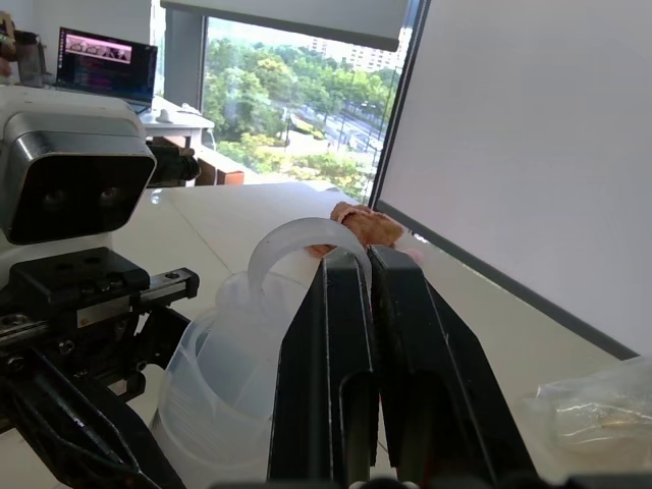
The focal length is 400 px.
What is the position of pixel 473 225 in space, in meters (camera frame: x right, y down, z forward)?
(0.283, -0.033, 0.746)

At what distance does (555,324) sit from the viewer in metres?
0.620

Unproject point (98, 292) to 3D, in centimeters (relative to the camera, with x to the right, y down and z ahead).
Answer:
(-7.6, 1.7, 13.6)

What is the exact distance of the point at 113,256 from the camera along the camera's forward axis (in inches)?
6.13

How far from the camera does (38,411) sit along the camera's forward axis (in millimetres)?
105

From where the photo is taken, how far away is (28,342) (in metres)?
0.120

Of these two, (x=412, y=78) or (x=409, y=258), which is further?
(x=412, y=78)

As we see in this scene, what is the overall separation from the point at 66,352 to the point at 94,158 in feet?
0.206

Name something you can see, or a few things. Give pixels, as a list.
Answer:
- white ring (302,239)

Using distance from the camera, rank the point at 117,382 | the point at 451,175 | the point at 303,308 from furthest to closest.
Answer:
the point at 451,175 > the point at 117,382 > the point at 303,308

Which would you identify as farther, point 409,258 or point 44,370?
point 44,370

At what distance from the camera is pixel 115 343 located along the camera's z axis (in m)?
0.148

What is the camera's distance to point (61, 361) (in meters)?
0.124

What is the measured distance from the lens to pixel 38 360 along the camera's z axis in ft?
0.390

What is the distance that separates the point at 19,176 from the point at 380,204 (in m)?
0.822

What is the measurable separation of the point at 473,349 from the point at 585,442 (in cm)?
35.1

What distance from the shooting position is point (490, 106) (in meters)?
0.705

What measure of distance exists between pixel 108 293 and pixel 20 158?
5.2 cm
